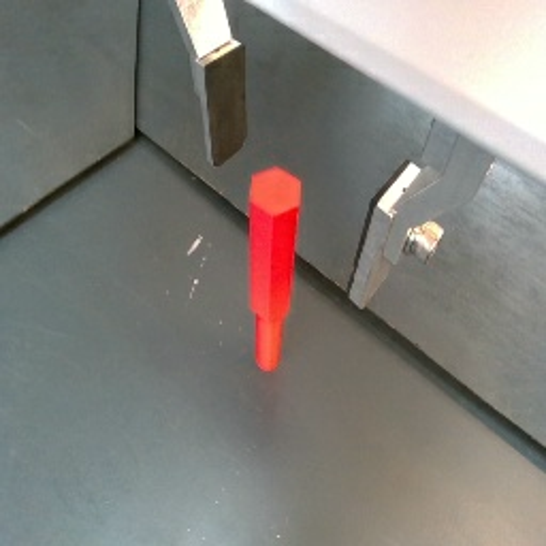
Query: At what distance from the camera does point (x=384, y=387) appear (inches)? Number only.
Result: 8
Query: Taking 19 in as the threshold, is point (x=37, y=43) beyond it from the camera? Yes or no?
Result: no
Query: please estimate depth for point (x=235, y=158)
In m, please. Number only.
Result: 0.27
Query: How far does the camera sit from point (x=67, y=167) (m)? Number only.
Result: 0.28
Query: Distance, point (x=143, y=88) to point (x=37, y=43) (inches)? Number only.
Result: 3
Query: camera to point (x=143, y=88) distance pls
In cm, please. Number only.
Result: 31
